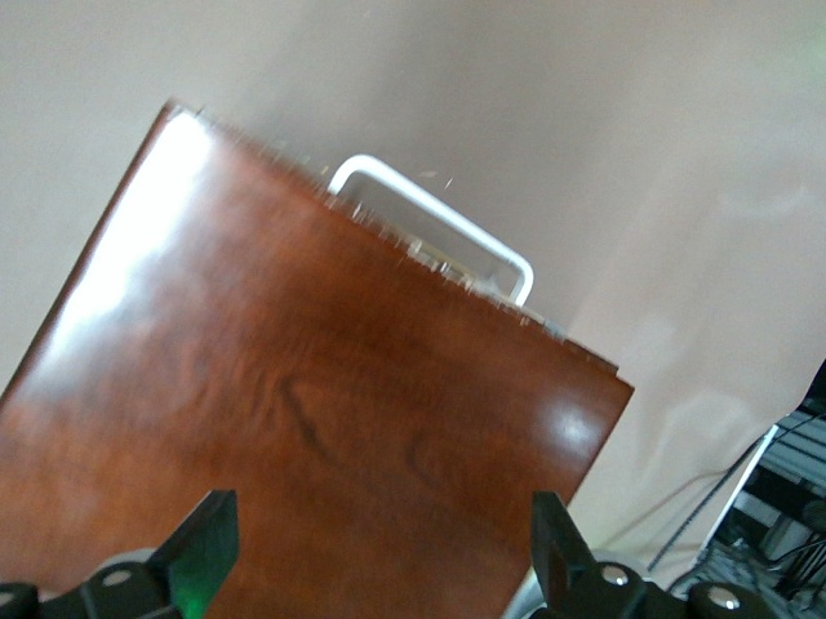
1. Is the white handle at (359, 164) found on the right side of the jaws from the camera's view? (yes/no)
no
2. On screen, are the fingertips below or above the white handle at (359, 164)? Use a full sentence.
In the image, the fingertips are below the white handle at (359, 164).
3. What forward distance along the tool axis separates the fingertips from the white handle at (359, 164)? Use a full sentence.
Only counting the approach direction, the white handle at (359, 164) is forward of the fingertip plane by 8.4 in.
